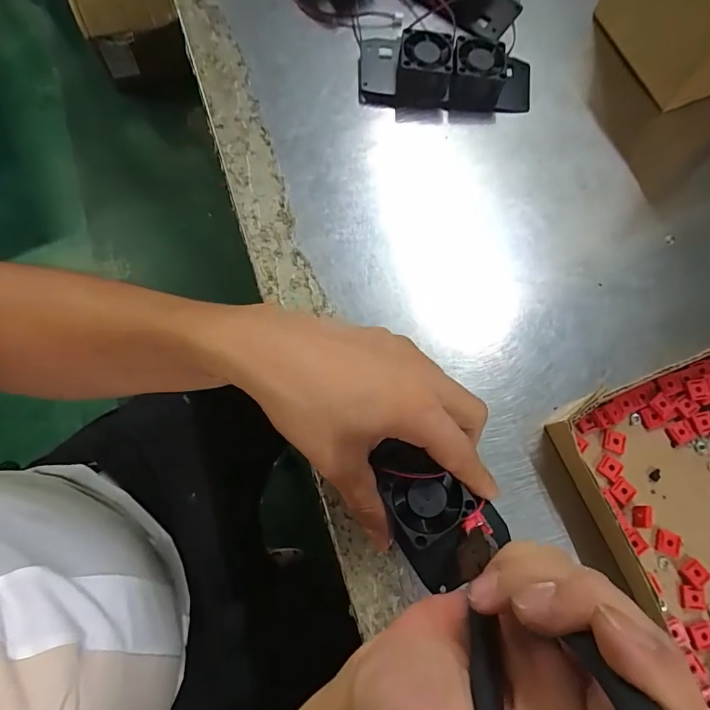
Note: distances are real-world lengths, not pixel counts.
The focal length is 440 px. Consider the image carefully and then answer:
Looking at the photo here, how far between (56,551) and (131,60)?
149.4 centimetres

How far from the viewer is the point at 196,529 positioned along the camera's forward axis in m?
0.474

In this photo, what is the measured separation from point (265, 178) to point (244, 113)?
2.53 inches

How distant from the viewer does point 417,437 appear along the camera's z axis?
0.210 m

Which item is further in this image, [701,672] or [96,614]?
[96,614]

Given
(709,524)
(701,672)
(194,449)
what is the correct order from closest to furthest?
1. (701,672)
2. (709,524)
3. (194,449)

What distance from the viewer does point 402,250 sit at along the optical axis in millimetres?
320

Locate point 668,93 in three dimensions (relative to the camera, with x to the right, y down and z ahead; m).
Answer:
(0.253, -0.210, 0.353)

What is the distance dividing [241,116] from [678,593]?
0.443 m

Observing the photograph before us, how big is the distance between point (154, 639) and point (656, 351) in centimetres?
42.3

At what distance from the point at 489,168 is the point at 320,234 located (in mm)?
144

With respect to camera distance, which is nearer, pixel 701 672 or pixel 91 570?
pixel 701 672

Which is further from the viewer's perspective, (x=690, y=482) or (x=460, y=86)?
(x=460, y=86)

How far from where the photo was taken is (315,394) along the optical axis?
0.658ft

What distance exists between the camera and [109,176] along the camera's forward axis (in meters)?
1.710

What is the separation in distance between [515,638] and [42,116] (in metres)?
1.936

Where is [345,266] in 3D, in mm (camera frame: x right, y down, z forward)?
(-6, -62, 316)

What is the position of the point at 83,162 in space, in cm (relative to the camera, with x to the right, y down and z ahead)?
(-98.5, -70.0, 168.4)

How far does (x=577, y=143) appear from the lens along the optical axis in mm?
356

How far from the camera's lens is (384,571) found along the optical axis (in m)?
0.258

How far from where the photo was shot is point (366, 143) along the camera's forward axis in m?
0.349

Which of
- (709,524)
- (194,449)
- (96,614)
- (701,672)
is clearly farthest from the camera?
(194,449)

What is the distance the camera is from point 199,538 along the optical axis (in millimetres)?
471
